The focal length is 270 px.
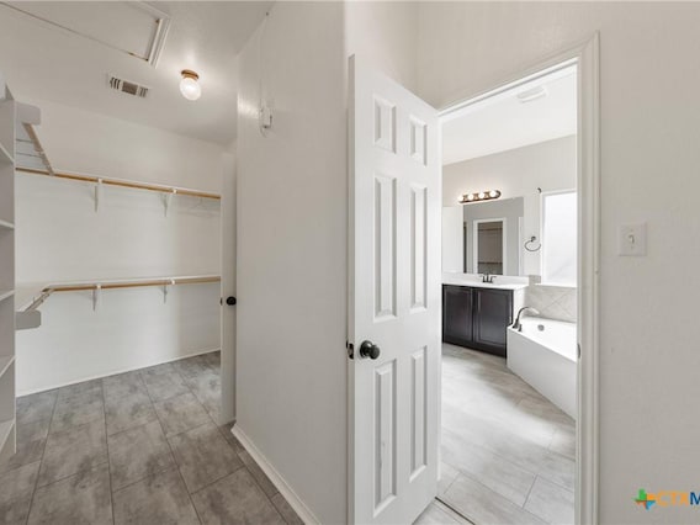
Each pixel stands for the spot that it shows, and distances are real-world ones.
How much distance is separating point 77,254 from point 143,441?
2028 mm

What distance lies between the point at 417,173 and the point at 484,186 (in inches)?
133

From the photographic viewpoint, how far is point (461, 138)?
3535mm

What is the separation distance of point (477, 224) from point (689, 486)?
3678mm

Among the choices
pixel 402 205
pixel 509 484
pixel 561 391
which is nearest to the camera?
pixel 402 205

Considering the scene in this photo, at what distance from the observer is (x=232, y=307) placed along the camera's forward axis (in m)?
2.20

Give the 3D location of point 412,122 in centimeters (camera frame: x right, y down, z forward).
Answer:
(30, -68, 133)

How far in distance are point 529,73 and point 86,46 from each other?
9.16 ft

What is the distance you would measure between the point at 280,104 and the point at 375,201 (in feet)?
2.95

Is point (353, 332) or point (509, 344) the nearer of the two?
point (353, 332)

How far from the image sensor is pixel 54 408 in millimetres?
2286

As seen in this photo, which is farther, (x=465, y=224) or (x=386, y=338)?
(x=465, y=224)

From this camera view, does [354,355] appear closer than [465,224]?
Yes

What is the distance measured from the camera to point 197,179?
11.6ft

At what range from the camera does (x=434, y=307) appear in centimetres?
150

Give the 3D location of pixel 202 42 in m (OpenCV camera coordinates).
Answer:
(-1.02, -1.52, 1.87)

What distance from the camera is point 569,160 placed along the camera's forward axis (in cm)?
341

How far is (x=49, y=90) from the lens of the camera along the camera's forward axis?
2380 mm

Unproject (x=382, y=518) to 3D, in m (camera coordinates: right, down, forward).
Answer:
(0.14, 1.10, 1.18)

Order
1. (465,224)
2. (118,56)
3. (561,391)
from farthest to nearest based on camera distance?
(465,224), (561,391), (118,56)

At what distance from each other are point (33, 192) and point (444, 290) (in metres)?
4.76

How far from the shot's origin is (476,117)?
9.77 ft

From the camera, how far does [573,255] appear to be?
11.8 ft
